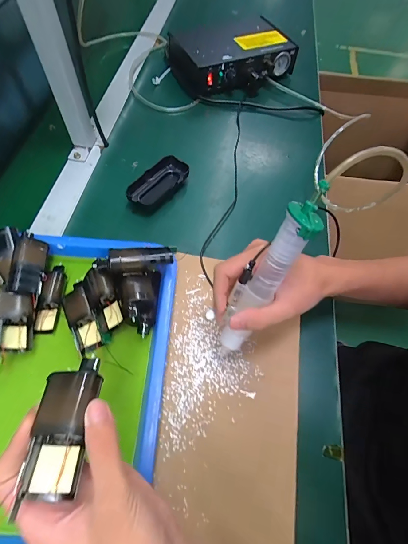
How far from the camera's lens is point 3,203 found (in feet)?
1.63

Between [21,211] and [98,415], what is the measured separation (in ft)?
1.46

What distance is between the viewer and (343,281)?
1.046 ft

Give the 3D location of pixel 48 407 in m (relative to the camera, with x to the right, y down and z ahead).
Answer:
(-0.106, 0.092, 0.204)

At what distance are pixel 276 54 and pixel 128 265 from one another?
22.70 inches

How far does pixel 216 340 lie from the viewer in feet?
1.22

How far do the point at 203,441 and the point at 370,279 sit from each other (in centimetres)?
25.3

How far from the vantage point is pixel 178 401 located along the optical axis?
335mm

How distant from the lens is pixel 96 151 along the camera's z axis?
536 mm

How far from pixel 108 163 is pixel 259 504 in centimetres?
52.4

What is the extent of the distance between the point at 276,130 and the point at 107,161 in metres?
0.36

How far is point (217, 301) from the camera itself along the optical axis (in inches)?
12.06

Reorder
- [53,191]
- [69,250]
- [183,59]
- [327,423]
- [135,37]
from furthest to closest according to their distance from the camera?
[135,37] > [183,59] > [53,191] > [69,250] > [327,423]

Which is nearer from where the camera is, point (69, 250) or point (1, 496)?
point (1, 496)

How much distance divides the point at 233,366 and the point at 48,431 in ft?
0.69

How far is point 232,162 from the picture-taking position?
54.3cm

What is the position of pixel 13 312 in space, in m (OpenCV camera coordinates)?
(-0.212, 0.045, 0.333)

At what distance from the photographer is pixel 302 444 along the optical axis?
1.061 ft

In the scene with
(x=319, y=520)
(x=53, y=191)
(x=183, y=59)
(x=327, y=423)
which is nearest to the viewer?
(x=319, y=520)

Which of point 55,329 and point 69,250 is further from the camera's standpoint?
point 69,250

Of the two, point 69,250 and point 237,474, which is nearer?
point 237,474

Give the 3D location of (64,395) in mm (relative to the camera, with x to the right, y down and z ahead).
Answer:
(-97, 86, 210)

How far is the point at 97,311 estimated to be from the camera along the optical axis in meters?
0.35
